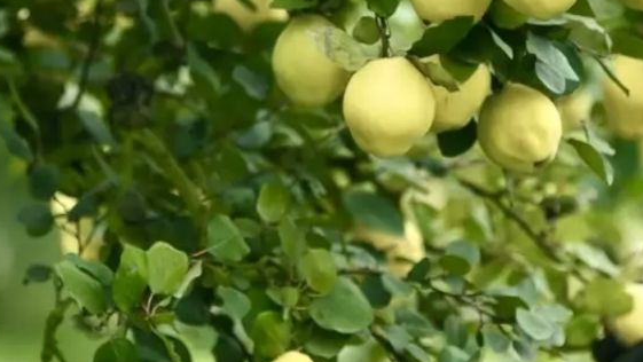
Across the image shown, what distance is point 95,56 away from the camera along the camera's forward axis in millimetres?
5638

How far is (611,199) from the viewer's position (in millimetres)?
7550

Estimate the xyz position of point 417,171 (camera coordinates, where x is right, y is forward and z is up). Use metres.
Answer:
(0.11, 5.55, 0.01)

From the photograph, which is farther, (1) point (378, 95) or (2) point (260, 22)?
(2) point (260, 22)

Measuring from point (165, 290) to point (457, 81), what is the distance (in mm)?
334

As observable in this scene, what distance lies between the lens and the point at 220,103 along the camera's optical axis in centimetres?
527

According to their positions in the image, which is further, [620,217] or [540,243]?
[620,217]

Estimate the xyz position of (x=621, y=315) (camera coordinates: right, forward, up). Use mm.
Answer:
(347, 5442, -155)

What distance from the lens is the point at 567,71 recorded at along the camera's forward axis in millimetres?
4220

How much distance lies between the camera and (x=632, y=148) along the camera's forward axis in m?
6.89

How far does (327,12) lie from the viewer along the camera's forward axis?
15.4ft

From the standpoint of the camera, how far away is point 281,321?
461 cm

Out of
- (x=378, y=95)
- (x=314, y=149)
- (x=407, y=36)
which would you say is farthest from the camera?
(x=407, y=36)

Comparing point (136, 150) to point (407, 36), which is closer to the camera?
point (136, 150)

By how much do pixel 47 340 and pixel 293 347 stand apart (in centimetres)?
38

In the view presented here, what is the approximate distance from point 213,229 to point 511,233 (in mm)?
1160

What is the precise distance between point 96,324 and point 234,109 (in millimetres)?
789

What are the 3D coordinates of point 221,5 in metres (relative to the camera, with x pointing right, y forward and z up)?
(-0.12, 5.81, 0.22)

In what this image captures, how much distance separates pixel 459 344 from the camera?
5008 mm

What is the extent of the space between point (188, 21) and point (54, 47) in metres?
0.30

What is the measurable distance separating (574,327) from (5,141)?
677mm

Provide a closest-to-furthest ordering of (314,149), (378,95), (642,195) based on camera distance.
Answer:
(378,95) → (314,149) → (642,195)

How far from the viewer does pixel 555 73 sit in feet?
13.9
